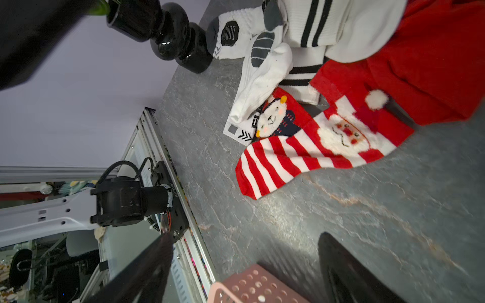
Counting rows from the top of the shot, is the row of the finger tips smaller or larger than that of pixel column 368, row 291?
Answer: smaller
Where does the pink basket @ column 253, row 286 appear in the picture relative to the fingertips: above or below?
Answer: below
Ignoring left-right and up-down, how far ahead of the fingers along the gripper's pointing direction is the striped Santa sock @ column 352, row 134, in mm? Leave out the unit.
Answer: 124
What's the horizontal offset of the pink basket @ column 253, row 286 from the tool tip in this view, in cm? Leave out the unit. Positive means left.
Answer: -1.2
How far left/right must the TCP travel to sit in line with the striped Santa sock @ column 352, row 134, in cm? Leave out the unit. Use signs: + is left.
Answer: -12.7
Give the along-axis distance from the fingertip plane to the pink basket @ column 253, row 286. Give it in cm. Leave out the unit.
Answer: 5.9
